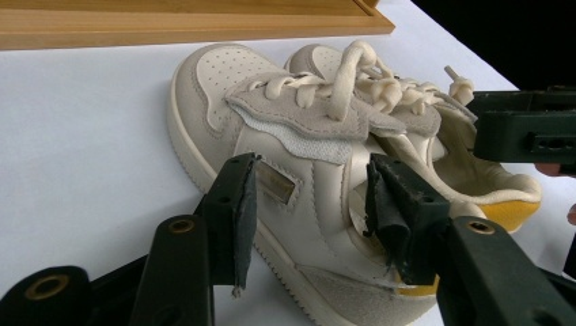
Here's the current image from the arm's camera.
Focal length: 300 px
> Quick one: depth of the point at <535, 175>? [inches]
approximately 11.4 inches
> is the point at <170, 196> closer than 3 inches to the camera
no
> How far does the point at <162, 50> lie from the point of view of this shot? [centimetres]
approximately 18.8 centimetres
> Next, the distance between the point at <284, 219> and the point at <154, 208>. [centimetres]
approximately 5.9 centimetres
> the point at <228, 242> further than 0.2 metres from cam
no
